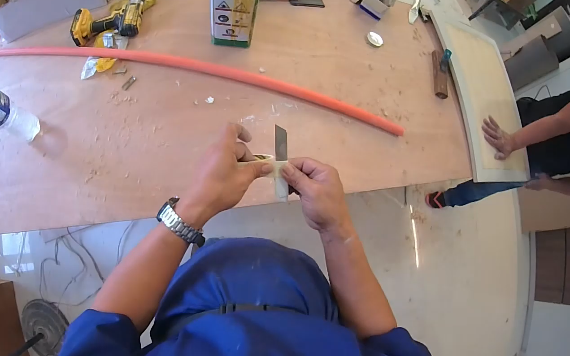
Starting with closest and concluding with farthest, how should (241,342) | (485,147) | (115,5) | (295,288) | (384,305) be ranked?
1. (241,342)
2. (295,288)
3. (384,305)
4. (115,5)
5. (485,147)

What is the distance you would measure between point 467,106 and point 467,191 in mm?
789

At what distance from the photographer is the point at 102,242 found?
3.808 feet

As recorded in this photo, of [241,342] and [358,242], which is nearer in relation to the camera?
[241,342]

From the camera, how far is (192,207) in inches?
12.76

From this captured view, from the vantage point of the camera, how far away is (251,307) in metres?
0.285

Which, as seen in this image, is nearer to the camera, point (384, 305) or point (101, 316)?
point (101, 316)

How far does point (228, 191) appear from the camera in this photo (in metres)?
0.341

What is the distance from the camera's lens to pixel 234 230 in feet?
4.439

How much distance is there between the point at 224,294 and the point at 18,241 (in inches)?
66.51

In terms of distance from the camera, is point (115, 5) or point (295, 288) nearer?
point (295, 288)

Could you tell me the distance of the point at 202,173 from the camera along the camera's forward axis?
33.8 cm

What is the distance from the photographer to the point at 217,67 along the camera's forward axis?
0.645 metres

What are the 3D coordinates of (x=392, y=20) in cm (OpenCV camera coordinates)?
(39.6, -56.5, 82.5)

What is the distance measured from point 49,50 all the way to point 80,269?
3.652 ft

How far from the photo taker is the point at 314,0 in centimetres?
76.6

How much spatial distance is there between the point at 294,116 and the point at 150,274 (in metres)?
0.497

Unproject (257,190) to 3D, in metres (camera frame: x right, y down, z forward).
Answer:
(-0.062, 0.028, 0.614)

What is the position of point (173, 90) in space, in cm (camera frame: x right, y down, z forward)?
(-26.5, -21.6, 61.0)

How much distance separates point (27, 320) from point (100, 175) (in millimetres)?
1492

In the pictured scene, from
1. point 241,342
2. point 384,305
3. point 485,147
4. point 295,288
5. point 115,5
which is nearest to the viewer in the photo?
point 241,342

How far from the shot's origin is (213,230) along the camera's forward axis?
133.0cm

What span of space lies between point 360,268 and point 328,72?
0.537m
